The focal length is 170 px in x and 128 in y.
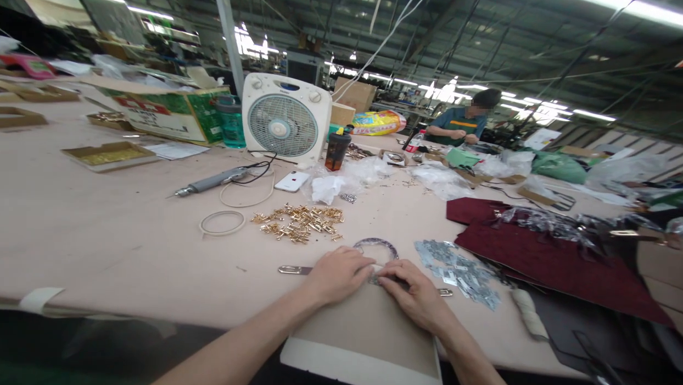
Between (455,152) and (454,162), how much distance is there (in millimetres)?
97

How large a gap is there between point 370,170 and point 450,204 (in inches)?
14.91

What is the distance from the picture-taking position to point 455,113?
5.324 ft

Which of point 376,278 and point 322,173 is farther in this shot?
point 322,173

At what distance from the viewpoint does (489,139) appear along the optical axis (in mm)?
5267

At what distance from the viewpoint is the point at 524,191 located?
3.137 ft

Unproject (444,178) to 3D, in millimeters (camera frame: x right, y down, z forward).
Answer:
(515, -94, 839)

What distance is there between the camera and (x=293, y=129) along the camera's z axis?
628 millimetres

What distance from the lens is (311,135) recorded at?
25.21 inches

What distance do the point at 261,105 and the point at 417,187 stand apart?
74.4 cm

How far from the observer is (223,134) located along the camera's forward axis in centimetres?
72.3

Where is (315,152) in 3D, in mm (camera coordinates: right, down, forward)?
(-99, -211, 675)

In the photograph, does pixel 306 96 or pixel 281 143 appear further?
pixel 281 143

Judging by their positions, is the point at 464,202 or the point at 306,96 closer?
the point at 306,96

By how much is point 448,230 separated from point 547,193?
86.5 centimetres

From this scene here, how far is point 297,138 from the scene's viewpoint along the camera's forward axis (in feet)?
2.149

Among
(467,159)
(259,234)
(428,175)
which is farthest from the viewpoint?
(467,159)

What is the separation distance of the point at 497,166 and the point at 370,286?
1222mm

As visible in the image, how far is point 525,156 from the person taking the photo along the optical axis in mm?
1270

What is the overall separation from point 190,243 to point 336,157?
0.548 m

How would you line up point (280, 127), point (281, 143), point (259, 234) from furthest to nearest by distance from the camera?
1. point (281, 143)
2. point (280, 127)
3. point (259, 234)

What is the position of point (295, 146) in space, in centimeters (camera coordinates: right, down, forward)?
(-18.0, -23.7, 67.6)

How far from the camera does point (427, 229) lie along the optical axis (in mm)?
535
